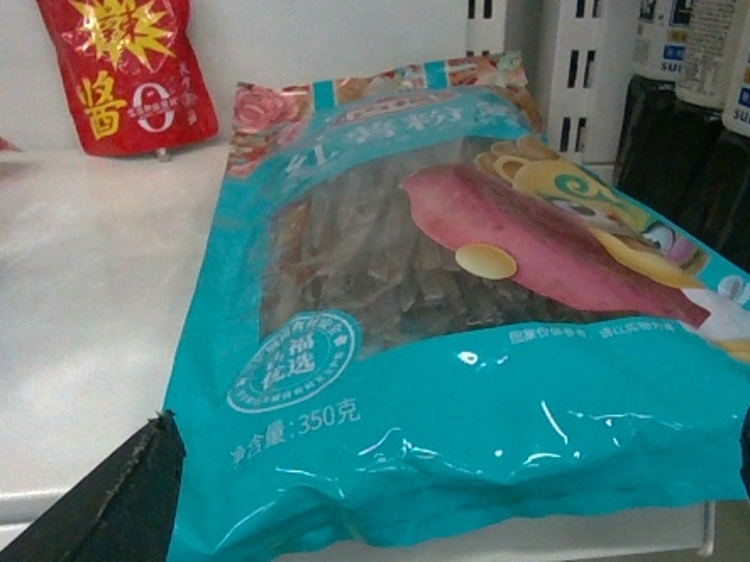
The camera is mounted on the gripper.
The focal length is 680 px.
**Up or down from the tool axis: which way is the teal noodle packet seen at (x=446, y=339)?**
down

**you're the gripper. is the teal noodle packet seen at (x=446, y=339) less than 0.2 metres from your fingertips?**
yes

